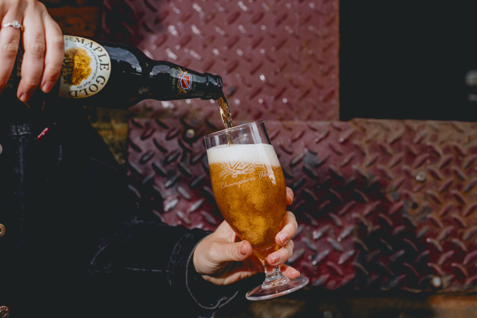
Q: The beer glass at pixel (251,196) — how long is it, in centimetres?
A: Roughly 16.9 centimetres.
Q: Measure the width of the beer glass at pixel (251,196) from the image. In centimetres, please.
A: Looks like 6.7 centimetres.
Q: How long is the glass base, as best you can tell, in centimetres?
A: It's about 6.2 centimetres long.
